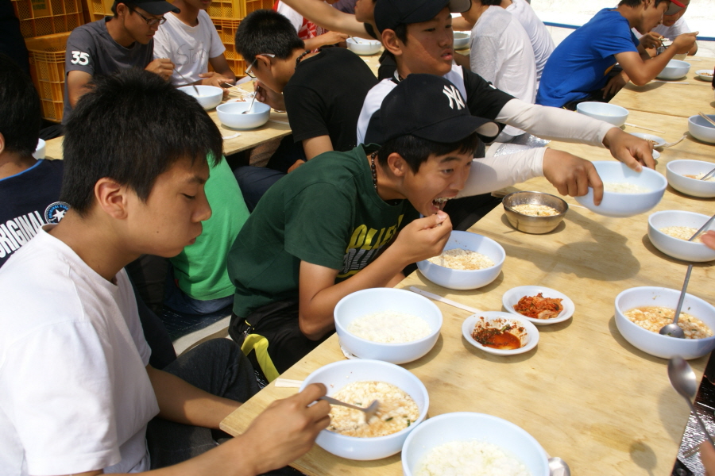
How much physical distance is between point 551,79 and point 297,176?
12.0ft

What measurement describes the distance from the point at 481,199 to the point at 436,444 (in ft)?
7.11

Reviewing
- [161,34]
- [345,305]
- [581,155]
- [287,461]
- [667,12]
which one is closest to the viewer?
[287,461]

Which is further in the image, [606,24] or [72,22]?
[72,22]

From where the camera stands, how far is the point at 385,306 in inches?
63.9

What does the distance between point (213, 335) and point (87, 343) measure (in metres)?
1.59

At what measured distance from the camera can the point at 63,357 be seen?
1.04 m

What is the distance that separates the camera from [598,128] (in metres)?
2.43

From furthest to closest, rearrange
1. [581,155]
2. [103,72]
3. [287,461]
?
[103,72] > [581,155] > [287,461]

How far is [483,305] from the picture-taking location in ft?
5.56

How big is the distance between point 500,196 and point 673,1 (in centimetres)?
330

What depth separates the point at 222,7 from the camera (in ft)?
19.7

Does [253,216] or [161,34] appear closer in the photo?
[253,216]

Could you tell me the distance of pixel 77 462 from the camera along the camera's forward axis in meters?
1.05

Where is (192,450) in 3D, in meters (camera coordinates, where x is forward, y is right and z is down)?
(1.59, -0.51, 0.66)

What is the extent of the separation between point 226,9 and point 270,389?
578 cm

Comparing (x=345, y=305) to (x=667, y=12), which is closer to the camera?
(x=345, y=305)

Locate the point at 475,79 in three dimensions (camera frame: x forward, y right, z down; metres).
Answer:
(2.83, 0.65, -0.87)

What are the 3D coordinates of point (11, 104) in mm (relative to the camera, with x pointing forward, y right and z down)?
(1888, -1270, -492)

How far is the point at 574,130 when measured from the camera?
2.54 meters

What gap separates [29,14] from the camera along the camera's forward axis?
519cm

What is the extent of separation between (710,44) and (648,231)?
8.79 metres

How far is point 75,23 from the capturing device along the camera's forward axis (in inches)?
226
